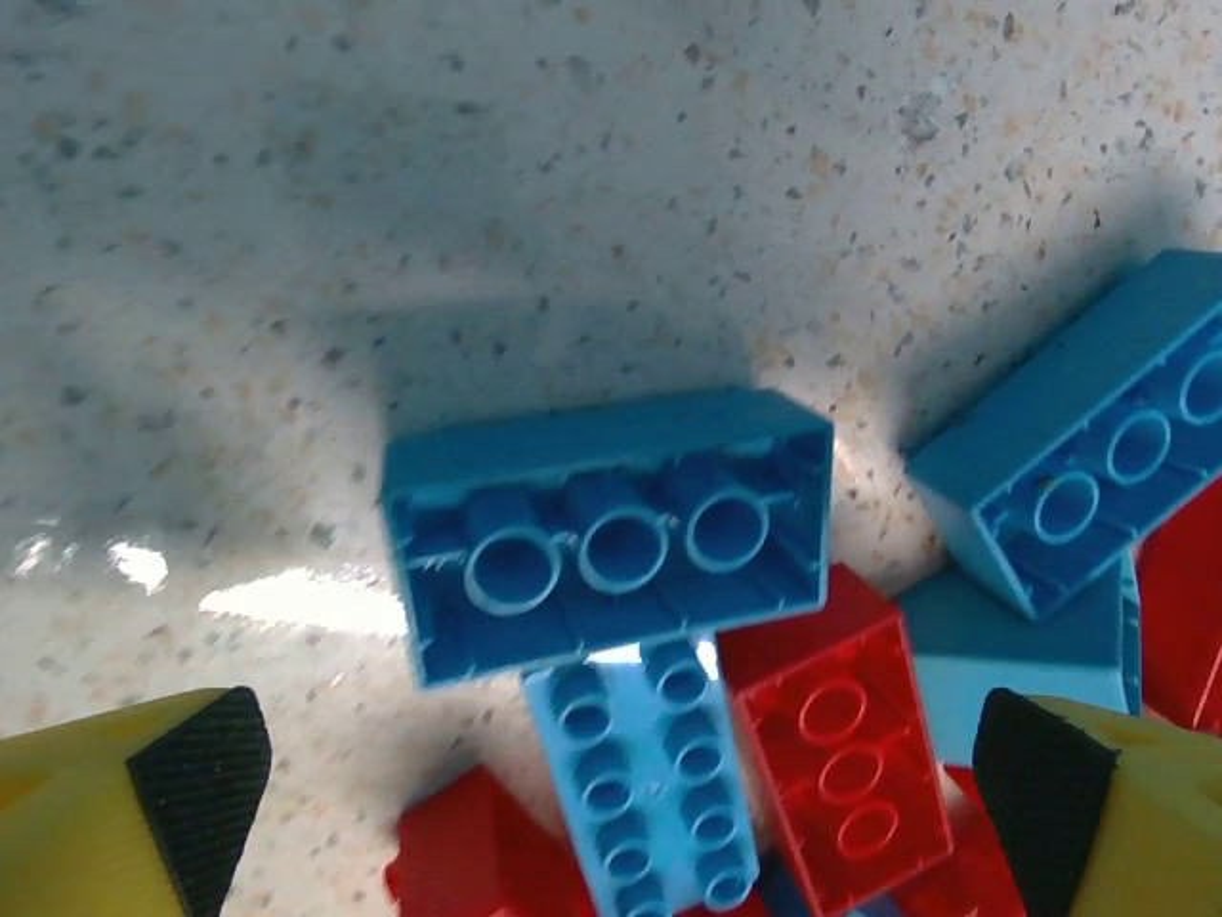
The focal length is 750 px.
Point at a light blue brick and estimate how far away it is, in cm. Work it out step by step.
Pixel: (638, 736)
Endpoints: (561, 804), (738, 765)
Apparent size = sqrt((738 - 561)^2 + (804 - 765)^2) = 181 px
True size: about 3.1 cm
Distance from the camera = focal length * true size / apparent size = 750 * 3.1 / 181 = 12.8 cm
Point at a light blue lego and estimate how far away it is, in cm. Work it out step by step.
Pixel: (1096, 440)
Endpoints: (1041, 350), (1173, 509)
Apparent size = sqrt((1173 - 1041)^2 + (509 - 350)^2) = 207 px
True size: about 3.6 cm
Distance from the camera = focal length * true size / apparent size = 750 * 3.6 / 207 = 13.0 cm
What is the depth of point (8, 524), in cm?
10.5
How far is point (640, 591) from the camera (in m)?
0.113
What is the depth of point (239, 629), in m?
0.119
